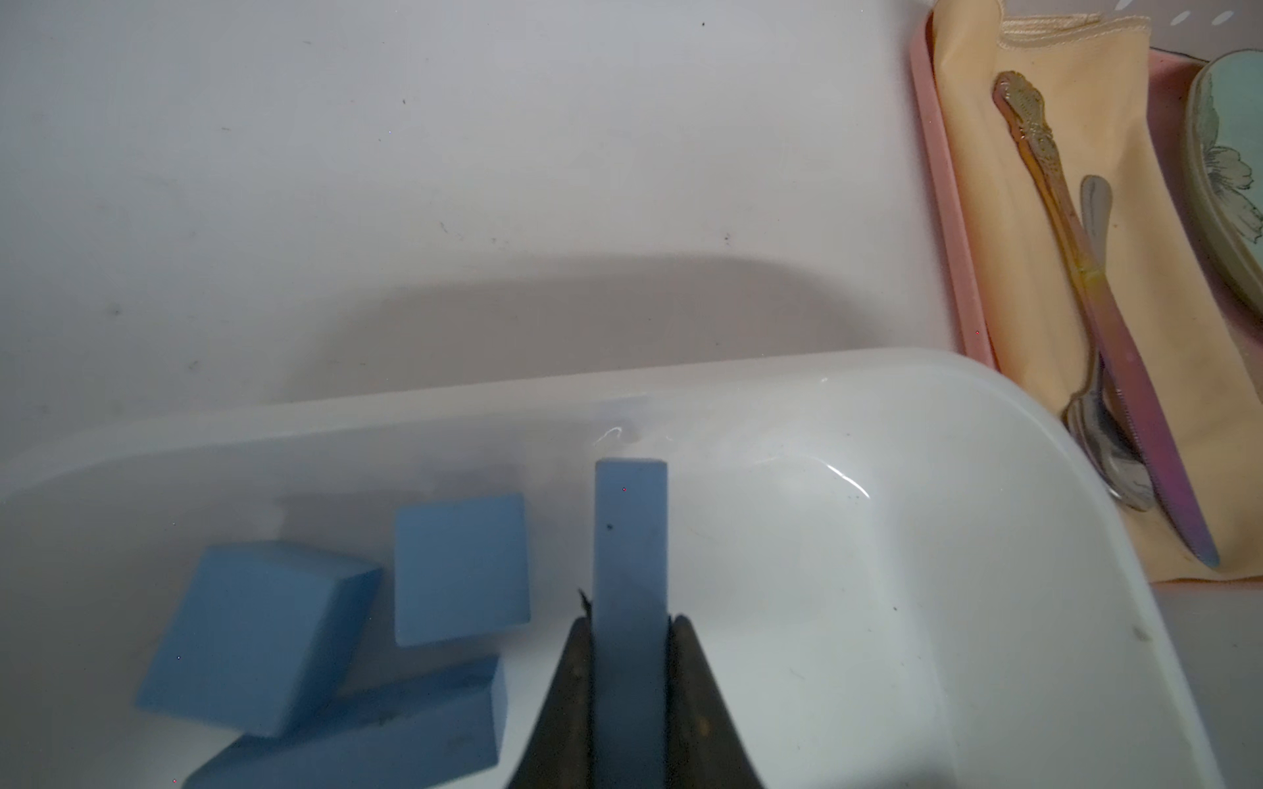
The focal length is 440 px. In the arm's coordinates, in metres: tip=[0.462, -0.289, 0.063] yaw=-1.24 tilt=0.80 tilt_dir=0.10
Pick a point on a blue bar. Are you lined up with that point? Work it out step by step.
Blue bar: pixel (630, 532)
Spot straight below the gripper: (628, 636)
Offset right in the image ≈ -0.004 m
Offset up in the image ≈ 0.020 m
Image right, in the arm's axes = (cos(yaw), sin(yaw)) = (cos(-1.24), sin(-1.24)) = (0.325, -0.946)
Image up, in the arm's axes = (-sin(yaw), cos(yaw)) = (0.946, 0.325)
Move = offset right · image right + offset up · image up = -0.004 · (0.325, -0.946) + 0.020 · (0.946, 0.325) = (0.018, 0.010) m
New position = tip + move = (0.462, -0.289) + (0.018, 0.010) = (0.480, -0.279) m
Length of the move = √(0.018² + 0.010²) = 0.021 m
Lined up (within 0.02 m)? 0.021 ≥ 0.02, so no
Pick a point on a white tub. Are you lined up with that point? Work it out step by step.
White tub: pixel (889, 382)
Spot straight below the gripper: (628, 636)
Offset right in the image ≈ 0.065 m
Offset up in the image ≈ 0.054 m
Image right, in the arm's axes = (cos(yaw), sin(yaw)) = (cos(-1.24), sin(-1.24)) = (0.325, -0.946)
Image up, in the arm's axes = (-sin(yaw), cos(yaw)) = (0.946, 0.325)
Move = offset right · image right + offset up · image up = 0.065 · (0.325, -0.946) + 0.054 · (0.946, 0.325) = (0.072, -0.044) m
New position = tip + move = (0.462, -0.289) + (0.072, -0.044) = (0.534, -0.333) m
Length of the move = √(0.072² + (-0.044)²) = 0.084 m
Lined up (within 0.02 m)? 0.084 ≥ 0.02, so no
